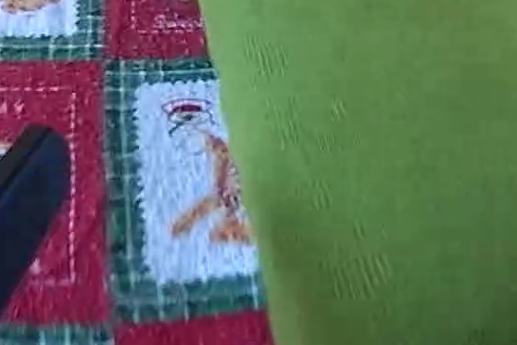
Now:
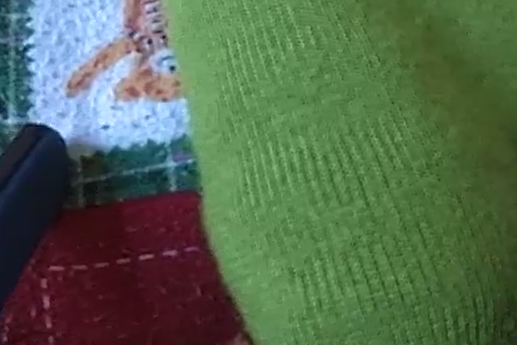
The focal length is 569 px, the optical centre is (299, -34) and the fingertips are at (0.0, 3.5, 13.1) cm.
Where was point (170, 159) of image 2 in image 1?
[254, 286]
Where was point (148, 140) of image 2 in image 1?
[237, 272]
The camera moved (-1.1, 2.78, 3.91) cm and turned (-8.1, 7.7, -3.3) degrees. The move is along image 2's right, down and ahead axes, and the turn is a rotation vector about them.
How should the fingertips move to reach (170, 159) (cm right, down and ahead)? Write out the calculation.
Same point in image 1: (254, 286)
Lens distortion: too large to triangulate
Estimated depth ≈ 11.3 cm
Right of the camera ≈ -2.7 cm
Down from the camera ≈ 4.1 cm
From the fingertips = (right, down, depth) - fingertips = (-2.7, 4.1, 11.3) - (0.0, 3.5, 13.1) = (-2.7, 0.6, -1.8) cm
Between the fingers? maybe
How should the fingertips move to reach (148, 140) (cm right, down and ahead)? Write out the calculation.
Same point in image 1: (237, 272)
Lens distortion: too large to triangulate
Estimated depth ≈ 11.4 cm
Right of the camera ≈ -3.2 cm
Down from the camera ≈ 3.7 cm
From the fingertips = (right, down, depth) - fingertips = (-3.2, 3.7, 11.4) - (0.0, 3.5, 13.1) = (-3.2, 0.2, -1.7) cm
Between the fingers? maybe
